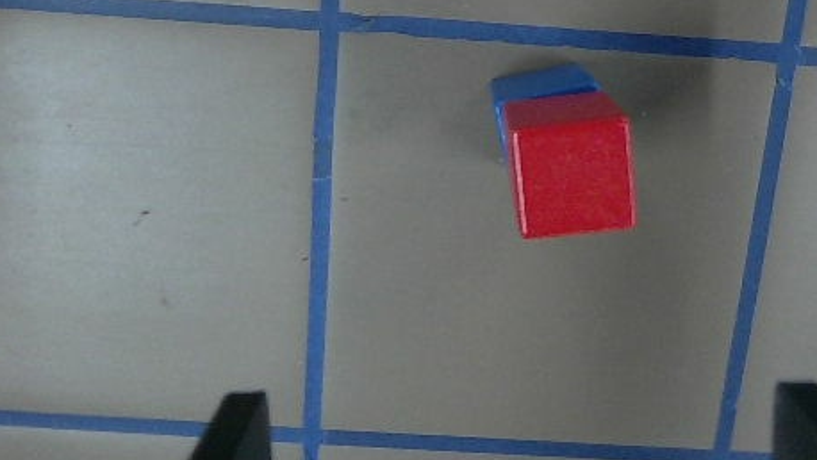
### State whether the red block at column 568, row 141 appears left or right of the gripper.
Confirmed: right.

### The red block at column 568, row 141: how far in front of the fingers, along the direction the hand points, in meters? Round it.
0.17 meters from the fingertips.

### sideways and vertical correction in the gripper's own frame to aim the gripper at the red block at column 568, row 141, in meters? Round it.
Move the gripper 0.03 meters to the right and 0.03 meters up.

